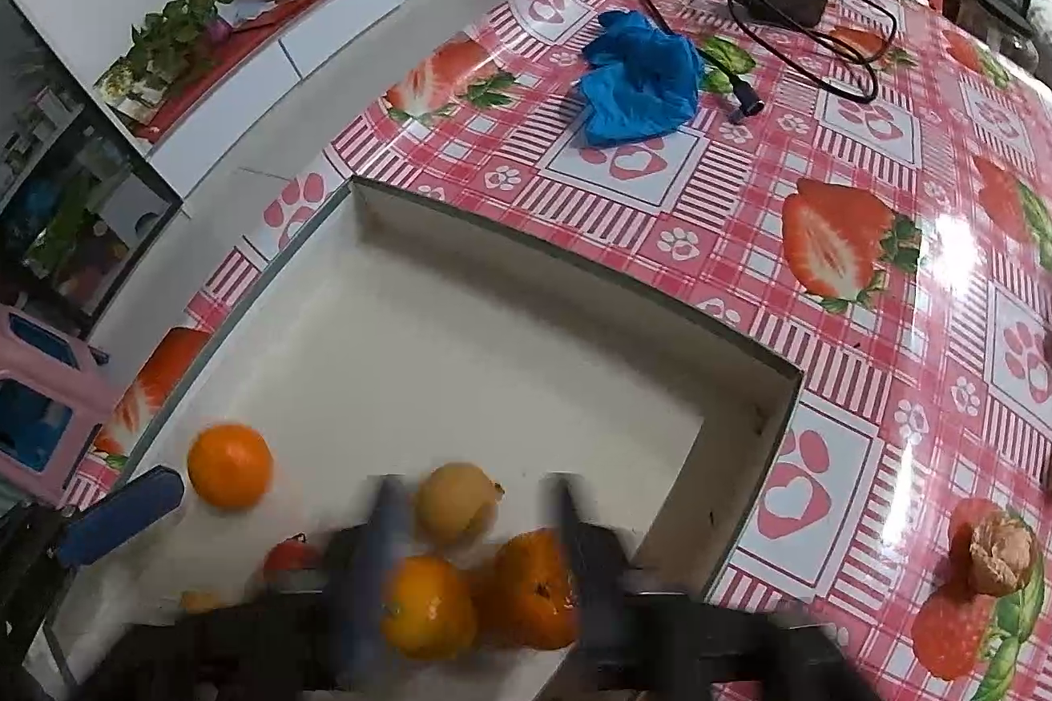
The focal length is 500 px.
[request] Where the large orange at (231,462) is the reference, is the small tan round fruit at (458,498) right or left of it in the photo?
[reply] right
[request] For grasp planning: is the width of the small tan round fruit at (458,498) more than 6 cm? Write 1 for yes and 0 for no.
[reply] 0
